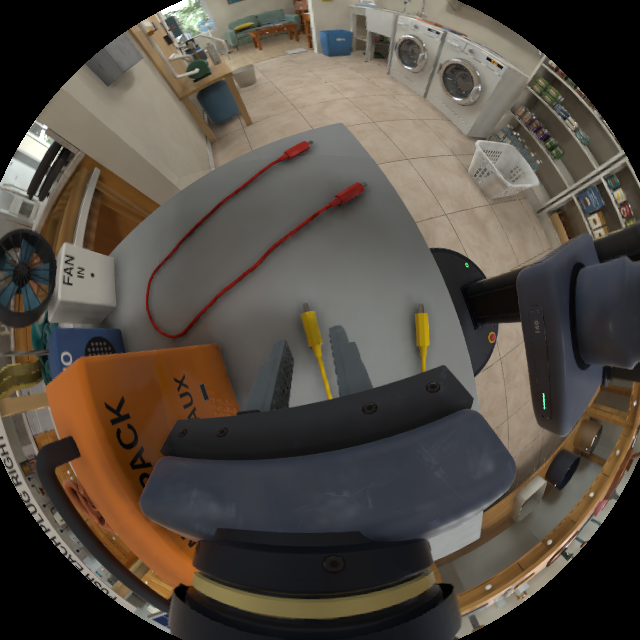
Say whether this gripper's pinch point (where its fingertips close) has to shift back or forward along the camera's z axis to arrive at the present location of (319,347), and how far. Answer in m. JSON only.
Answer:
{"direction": "forward", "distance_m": 0.027}

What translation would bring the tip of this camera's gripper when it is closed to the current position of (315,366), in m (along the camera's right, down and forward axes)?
(0.003, 0.024, 0.035)

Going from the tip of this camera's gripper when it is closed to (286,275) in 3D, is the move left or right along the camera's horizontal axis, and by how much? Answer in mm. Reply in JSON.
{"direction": "left", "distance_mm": 25}

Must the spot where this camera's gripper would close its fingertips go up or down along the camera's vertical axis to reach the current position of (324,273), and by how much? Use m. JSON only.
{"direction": "up", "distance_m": 0.062}

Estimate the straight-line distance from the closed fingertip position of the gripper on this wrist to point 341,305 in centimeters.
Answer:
5.4

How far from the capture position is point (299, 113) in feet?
3.51

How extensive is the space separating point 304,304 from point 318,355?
0.05 meters

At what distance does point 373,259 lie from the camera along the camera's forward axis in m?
0.19

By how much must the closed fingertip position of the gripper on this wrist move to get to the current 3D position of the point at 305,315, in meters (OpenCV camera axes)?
(-0.006, -0.022, 0.025)

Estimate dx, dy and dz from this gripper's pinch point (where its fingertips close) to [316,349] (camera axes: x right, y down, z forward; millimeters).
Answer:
(4, 7, 25)

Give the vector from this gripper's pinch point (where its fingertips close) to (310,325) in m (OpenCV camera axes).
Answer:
(-0.001, -0.014, 0.024)

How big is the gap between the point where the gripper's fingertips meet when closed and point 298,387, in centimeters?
5.9

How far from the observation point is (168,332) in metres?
0.20

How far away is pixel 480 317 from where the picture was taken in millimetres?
639

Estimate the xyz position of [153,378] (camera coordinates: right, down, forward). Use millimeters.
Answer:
(-104, 37, 99)

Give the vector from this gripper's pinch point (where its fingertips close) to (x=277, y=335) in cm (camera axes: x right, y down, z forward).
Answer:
(-3.3, -0.4, 3.9)

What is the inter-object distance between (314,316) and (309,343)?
2.4cm

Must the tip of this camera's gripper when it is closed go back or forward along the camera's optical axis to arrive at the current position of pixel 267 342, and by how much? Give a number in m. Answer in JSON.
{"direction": "forward", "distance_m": 0.039}

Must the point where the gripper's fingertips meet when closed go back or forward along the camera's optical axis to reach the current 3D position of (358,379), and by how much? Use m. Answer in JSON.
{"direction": "back", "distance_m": 0.066}
